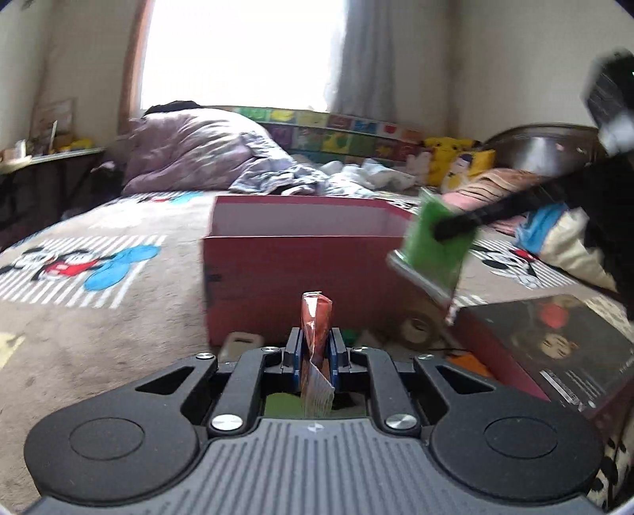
the point at (296, 61) vs the point at (400, 313) nearer: the point at (400, 313)
the point at (73, 155) vs the point at (312, 434) nearer: the point at (312, 434)
the point at (204, 109) vs the point at (231, 71) nearer: the point at (204, 109)
3D dist the point at (296, 61) to the point at (73, 155): 1.41 metres
the point at (84, 206) depth from viewpoint: 1.30 metres
